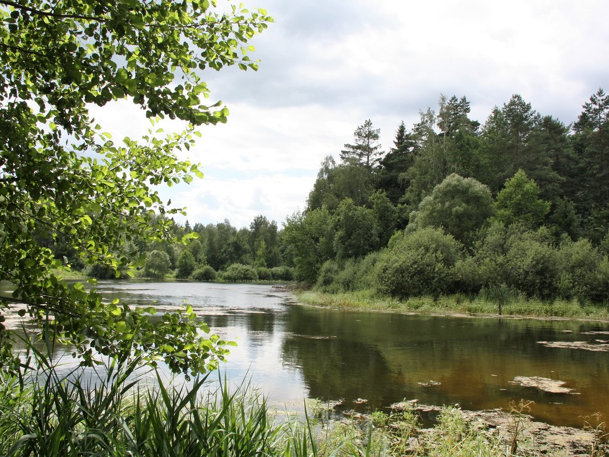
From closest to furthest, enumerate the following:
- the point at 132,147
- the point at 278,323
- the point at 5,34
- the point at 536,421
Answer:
1. the point at 5,34
2. the point at 132,147
3. the point at 536,421
4. the point at 278,323

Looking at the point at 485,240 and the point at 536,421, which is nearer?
the point at 536,421

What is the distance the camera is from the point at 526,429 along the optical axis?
781cm

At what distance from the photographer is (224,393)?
3682 mm

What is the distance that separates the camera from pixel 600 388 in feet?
36.4

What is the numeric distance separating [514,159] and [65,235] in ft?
196

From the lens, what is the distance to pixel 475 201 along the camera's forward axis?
4535 cm

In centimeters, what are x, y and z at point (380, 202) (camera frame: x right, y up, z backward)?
(918, 311, -5628)

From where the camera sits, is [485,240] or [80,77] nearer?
[80,77]

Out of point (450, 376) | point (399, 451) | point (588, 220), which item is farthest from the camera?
point (588, 220)

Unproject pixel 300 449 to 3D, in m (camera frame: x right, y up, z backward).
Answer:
(-0.03, -1.66, -3.54)

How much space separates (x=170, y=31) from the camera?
3460 millimetres

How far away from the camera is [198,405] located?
18.0 ft

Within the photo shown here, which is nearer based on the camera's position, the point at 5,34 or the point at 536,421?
the point at 5,34

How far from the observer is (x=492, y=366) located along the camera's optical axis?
1354 centimetres

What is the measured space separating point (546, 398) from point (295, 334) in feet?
36.1

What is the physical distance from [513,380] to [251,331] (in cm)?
1112

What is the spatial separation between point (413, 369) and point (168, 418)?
422 inches

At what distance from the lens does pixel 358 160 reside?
69288mm

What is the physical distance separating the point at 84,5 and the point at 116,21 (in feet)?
2.02

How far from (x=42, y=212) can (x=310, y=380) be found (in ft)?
29.3

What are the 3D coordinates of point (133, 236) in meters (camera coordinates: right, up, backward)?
(-1.63, -0.08, -4.51)

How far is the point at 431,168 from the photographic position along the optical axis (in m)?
54.5
